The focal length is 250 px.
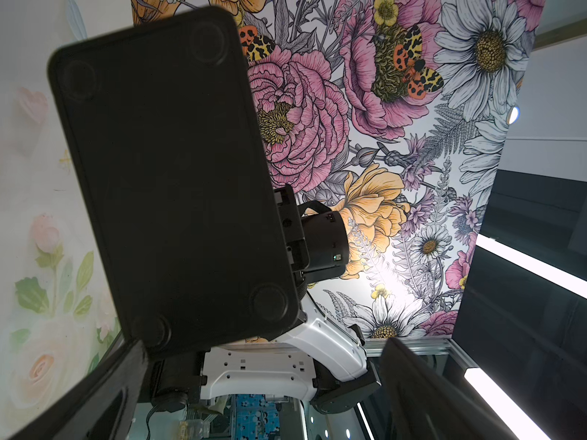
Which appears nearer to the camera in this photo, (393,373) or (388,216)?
(393,373)

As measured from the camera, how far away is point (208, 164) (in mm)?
84

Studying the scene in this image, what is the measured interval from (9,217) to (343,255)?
0.324m

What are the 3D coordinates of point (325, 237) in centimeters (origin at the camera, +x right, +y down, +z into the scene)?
(3.0, 1.6, 25.1)

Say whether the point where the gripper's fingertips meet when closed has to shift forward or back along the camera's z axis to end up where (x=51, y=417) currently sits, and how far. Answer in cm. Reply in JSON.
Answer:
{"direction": "back", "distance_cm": 4.2}

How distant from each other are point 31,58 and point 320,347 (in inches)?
18.78

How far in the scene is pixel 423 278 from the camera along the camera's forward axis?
83.5 centimetres

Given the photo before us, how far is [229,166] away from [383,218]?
2.368 feet

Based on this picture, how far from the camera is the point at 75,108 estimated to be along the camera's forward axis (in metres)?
0.075

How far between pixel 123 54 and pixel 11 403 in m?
0.336

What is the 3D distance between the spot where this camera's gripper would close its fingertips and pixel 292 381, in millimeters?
382

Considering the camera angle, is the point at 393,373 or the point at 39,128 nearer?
the point at 393,373

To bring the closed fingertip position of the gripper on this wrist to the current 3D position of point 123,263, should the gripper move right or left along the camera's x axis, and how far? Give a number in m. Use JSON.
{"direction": "left", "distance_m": 0.051}

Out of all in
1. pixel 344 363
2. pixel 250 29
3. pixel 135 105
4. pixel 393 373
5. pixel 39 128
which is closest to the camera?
pixel 135 105

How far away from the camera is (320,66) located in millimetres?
604

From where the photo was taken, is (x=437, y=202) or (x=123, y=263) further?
(x=437, y=202)

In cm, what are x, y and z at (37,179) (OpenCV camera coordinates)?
(-27.7, -4.1, 23.6)

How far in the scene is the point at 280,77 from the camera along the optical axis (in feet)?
1.947

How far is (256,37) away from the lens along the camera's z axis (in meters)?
0.558

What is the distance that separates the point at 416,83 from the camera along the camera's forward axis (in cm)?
65.9

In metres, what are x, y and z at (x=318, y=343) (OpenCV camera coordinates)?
(0.033, 0.162, 0.360)

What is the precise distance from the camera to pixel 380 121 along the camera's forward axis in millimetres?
670

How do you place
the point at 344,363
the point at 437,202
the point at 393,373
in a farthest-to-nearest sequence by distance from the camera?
the point at 437,202 > the point at 344,363 > the point at 393,373

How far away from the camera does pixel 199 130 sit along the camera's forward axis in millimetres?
83

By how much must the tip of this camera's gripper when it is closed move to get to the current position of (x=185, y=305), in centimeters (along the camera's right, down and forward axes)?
(-2.9, -1.8, -0.8)

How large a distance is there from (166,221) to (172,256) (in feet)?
0.040

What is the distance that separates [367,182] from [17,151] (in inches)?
27.17
